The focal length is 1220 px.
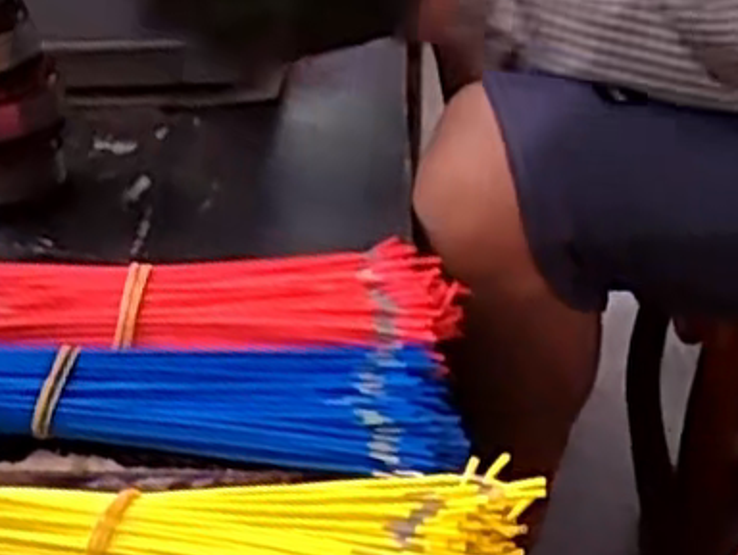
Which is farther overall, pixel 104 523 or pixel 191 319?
pixel 191 319

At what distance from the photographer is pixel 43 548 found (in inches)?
16.34

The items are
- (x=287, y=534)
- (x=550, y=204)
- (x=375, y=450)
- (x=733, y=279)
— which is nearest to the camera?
(x=287, y=534)

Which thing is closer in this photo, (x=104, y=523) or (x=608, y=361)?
(x=104, y=523)

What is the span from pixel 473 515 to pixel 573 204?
11.95 inches

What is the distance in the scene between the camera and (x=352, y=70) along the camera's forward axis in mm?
851

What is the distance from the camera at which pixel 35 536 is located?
41.7 centimetres

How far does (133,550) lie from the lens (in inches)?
16.25

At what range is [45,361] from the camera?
1.715ft

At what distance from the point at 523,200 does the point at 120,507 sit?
1.101 feet

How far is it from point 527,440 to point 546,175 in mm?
186

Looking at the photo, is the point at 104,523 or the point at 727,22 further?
the point at 727,22

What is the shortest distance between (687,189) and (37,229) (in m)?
0.374

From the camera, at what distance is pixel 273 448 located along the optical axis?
486 mm

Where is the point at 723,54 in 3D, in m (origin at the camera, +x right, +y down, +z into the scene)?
(0.201, -0.126, 0.692)

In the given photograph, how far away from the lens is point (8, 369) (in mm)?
516

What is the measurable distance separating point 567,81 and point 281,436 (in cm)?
30.8

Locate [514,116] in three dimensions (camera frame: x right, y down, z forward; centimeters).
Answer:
(8.2, -9.1, 68.6)

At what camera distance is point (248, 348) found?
0.534m

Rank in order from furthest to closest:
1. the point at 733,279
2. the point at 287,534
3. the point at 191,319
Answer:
the point at 733,279, the point at 191,319, the point at 287,534

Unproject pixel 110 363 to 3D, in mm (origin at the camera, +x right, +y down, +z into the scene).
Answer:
(-110, 37, 518)

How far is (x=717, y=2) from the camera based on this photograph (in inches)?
27.08
